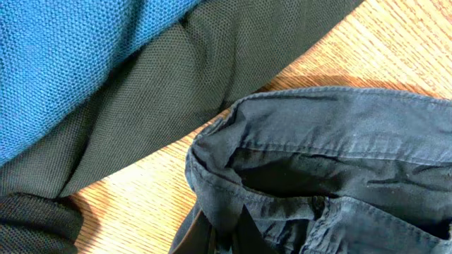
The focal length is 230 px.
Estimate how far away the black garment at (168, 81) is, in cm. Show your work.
Real size ≈ 3.7 cm
Edges: (143, 48), (200, 124)
Apparent size = √((200 − 143)² + (124 − 48)²) = 95 px
Depth = focal length × real size ÷ apparent size = 230 × 3.7 ÷ 95 = 9.0 cm
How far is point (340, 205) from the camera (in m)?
0.131
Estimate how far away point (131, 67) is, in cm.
8.2
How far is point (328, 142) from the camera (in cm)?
12.1
